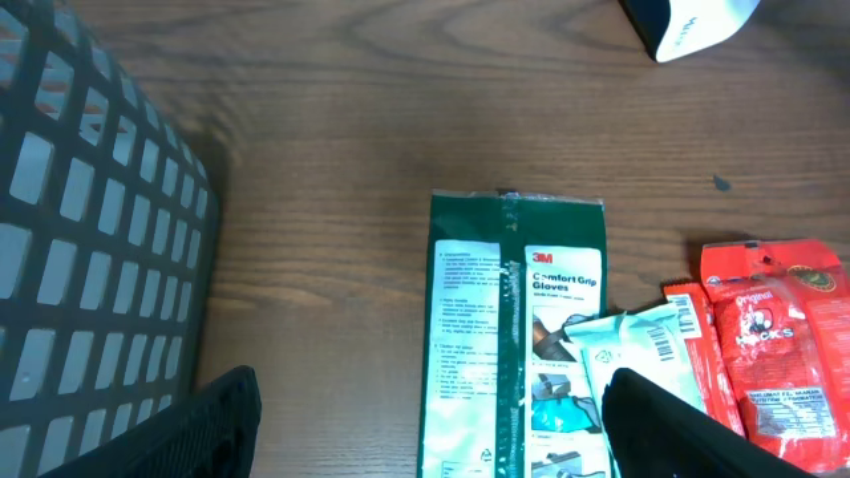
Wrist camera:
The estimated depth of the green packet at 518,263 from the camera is 33.1 cm.
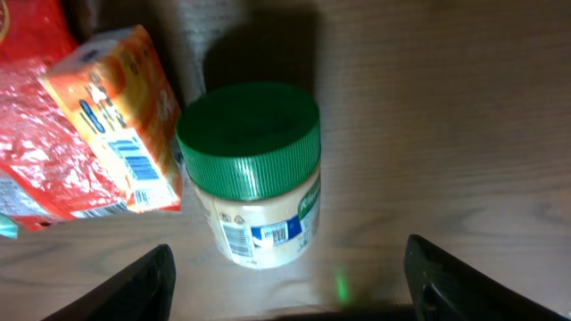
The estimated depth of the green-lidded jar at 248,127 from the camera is 12.4 cm.
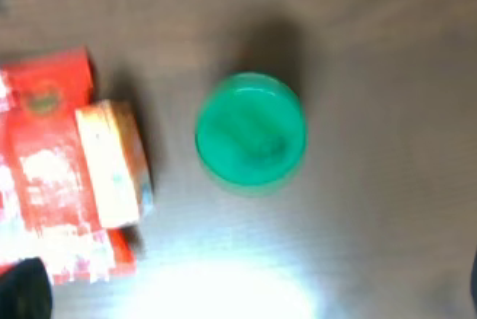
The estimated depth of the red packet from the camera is 32.3 cm.
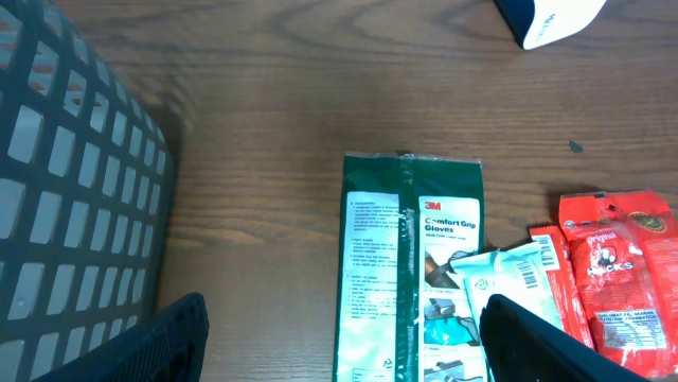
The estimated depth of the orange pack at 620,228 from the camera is 30.3 cm.
